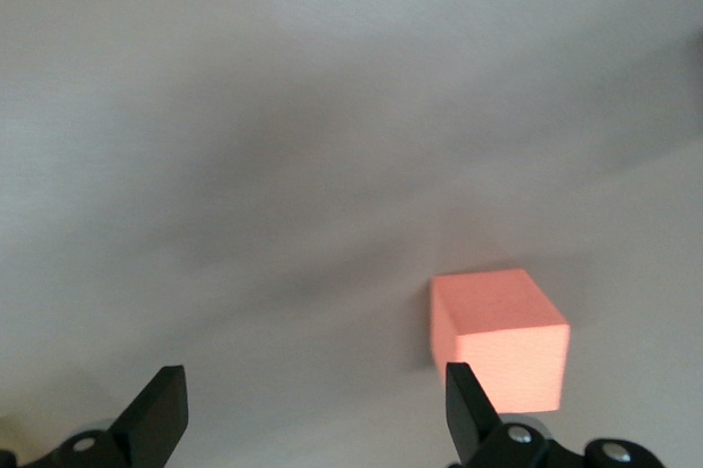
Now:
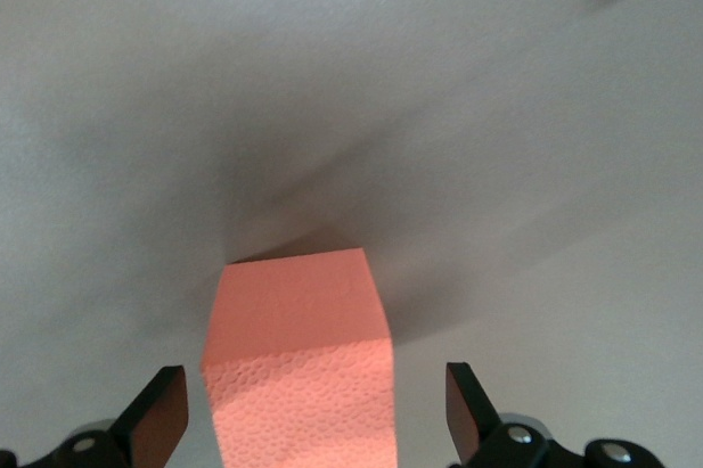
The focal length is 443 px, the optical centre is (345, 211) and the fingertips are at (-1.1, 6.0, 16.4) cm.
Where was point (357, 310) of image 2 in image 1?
[538, 307]
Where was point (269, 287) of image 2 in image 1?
[473, 291]
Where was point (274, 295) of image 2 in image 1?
[480, 296]
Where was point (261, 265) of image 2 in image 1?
[460, 278]
